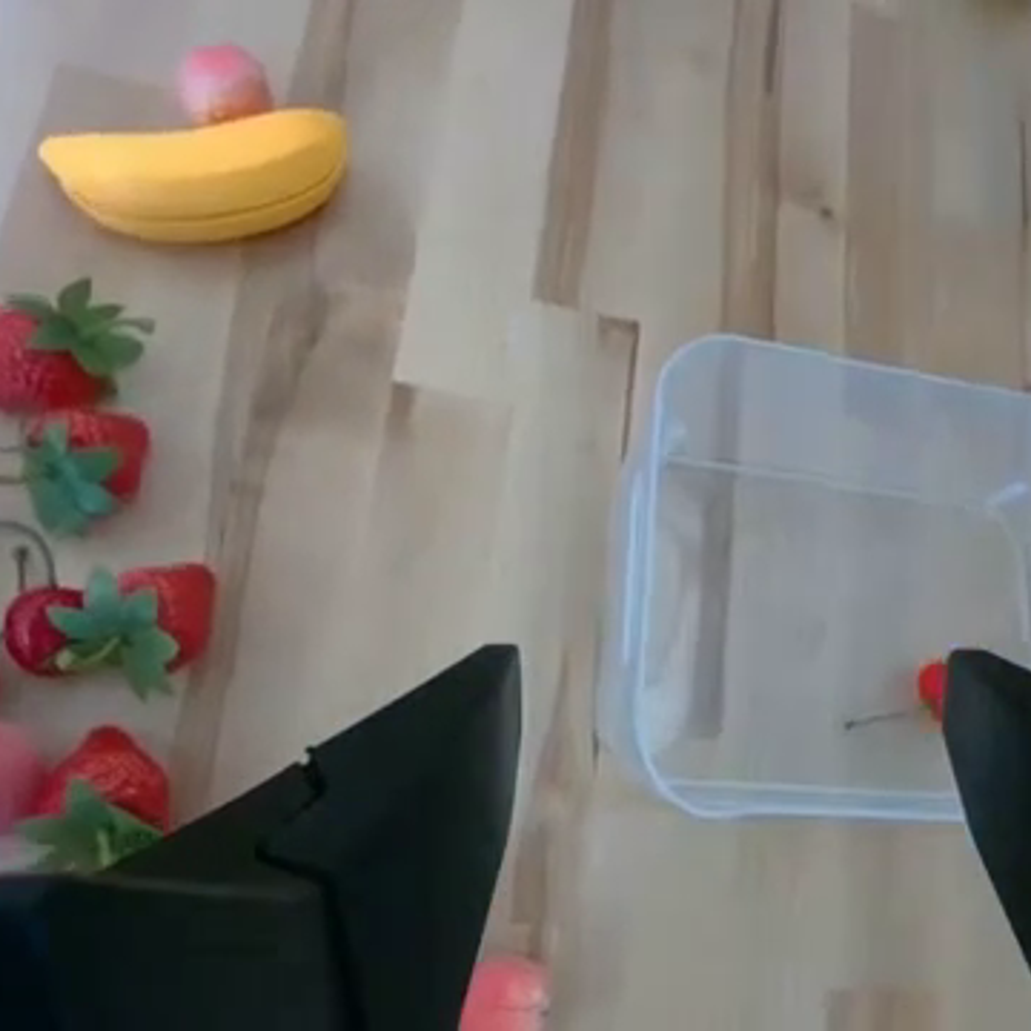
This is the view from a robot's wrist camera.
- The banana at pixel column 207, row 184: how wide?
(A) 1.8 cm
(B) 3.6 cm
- B
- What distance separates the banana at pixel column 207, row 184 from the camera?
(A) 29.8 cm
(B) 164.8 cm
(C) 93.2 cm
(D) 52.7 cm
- A
